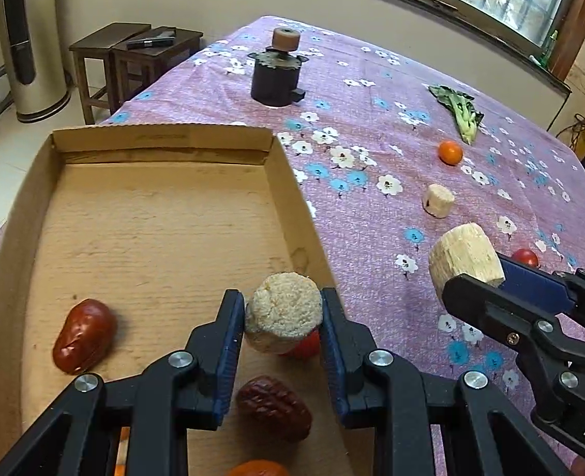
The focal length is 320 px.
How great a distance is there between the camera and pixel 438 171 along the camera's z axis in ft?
1.171

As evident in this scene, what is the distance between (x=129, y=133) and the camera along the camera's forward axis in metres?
0.229

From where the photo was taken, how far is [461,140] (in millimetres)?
429

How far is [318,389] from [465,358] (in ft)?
0.409

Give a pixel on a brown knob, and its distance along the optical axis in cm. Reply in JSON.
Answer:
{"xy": [285, 40], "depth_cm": 32.0}

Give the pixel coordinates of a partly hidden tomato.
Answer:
(305, 345)

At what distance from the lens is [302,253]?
22.6 cm

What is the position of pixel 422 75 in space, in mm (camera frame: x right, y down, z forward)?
(278, -334, 568)

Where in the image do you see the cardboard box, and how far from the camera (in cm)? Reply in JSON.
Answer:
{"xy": [171, 146], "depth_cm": 25.1}

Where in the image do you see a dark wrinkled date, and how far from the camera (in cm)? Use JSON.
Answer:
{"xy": [273, 400], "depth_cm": 14.9}

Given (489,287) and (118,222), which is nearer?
(489,287)

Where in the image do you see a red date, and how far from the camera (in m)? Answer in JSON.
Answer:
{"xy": [83, 334], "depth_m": 0.135}

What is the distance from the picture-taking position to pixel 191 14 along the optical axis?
1.158 meters

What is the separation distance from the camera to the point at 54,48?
1.154 m

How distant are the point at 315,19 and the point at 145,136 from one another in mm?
1220

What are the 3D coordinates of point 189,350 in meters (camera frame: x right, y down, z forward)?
(-0.029, 0.033, 0.084)

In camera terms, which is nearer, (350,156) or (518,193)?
(350,156)

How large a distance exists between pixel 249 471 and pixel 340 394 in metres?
0.096

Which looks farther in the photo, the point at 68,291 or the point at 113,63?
the point at 113,63

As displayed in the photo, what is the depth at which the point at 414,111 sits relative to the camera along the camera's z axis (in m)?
0.449

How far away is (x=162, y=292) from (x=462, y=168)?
1.254ft

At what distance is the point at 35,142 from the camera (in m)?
1.223
